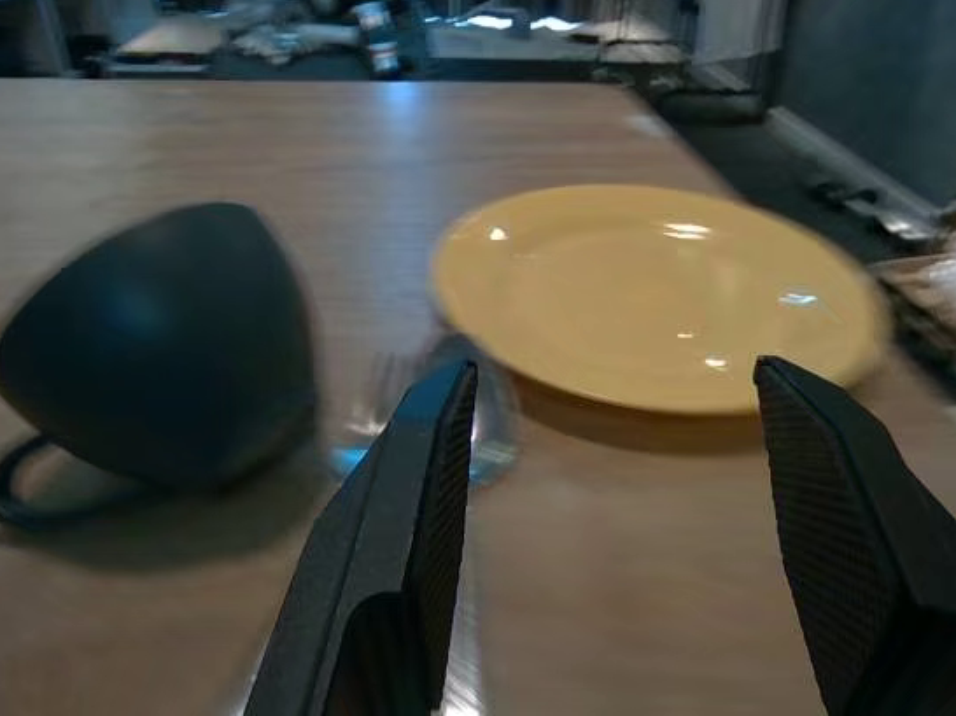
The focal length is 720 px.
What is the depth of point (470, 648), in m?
0.186
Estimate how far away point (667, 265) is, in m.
0.363
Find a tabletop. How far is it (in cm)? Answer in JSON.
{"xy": [28, 482], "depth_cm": 22.9}
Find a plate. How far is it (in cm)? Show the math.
Pixel: (659, 287)
Edges: (433, 260), (888, 339)
Size in the image = √((888 - 433)² + (339 - 260)²) = 462 px
True size ≈ 20.6 cm
Depth = focal length · true size / size in the image = 720 · 20.6 / 462 = 32.1 cm
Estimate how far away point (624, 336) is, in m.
0.307
